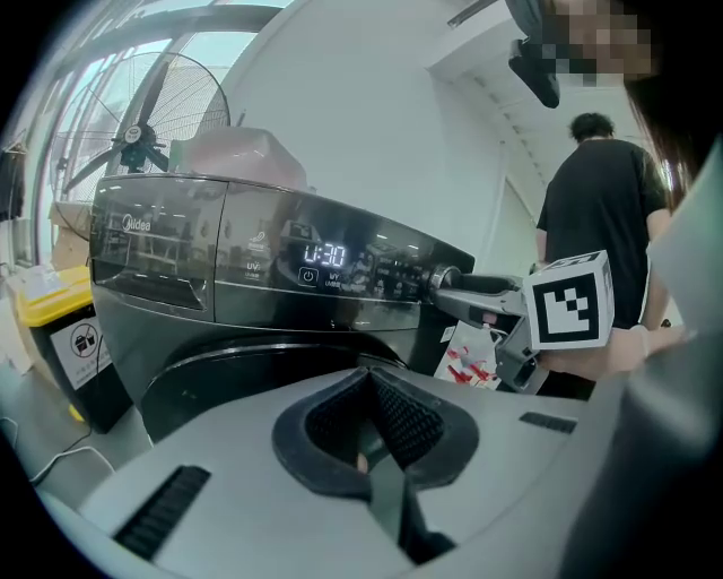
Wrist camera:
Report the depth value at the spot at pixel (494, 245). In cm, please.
162.0 cm.
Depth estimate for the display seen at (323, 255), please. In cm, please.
15.5 cm.
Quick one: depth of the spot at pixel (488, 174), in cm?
127.3 cm.
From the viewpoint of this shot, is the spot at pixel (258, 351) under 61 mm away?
No.
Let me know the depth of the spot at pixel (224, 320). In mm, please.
131 mm.
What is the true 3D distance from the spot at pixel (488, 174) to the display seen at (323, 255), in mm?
2003 mm.
